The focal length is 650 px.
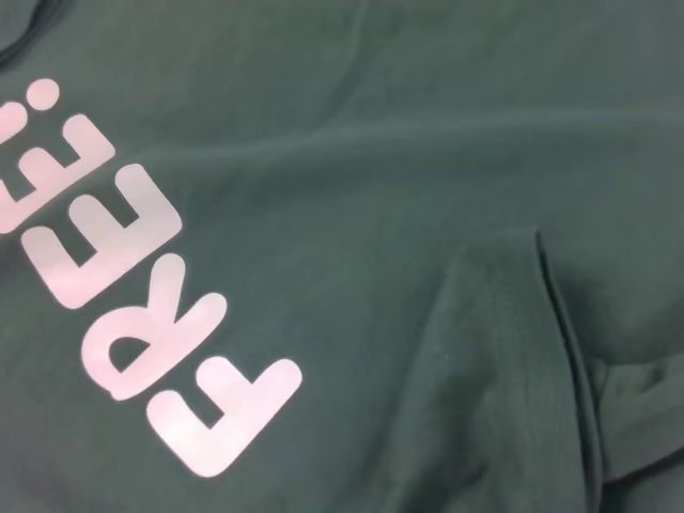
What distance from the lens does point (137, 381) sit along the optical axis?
0.223 metres

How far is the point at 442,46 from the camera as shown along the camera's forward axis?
0.254m

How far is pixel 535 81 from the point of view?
0.800 ft

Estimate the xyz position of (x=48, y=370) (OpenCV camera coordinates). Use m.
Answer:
(-0.104, 0.039, 0.227)

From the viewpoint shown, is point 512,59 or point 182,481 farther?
point 512,59

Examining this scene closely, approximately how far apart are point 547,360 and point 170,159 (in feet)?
0.510

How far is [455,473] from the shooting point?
20.1cm

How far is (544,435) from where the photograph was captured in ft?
0.662

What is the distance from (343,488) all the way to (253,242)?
3.56 inches

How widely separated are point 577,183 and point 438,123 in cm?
5.4

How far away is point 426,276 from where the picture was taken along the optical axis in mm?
223

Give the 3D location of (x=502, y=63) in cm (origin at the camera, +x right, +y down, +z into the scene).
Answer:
(5.9, -7.4, 24.8)

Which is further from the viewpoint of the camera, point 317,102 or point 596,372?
point 317,102

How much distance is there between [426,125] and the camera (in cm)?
24.3

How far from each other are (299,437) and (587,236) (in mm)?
117

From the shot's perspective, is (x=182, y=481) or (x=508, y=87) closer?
(x=182, y=481)

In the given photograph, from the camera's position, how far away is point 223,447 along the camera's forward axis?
21.2cm

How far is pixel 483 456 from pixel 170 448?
101 mm

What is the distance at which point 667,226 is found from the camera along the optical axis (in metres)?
0.220

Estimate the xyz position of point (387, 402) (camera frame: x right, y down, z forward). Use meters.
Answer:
(0.013, 0.047, 0.210)
